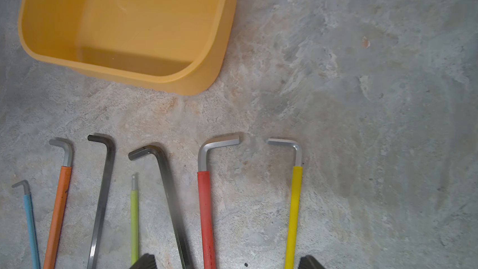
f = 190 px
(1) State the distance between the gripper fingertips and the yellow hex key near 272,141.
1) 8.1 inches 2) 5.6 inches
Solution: 2
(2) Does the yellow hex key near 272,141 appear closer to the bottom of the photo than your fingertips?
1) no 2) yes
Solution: 1
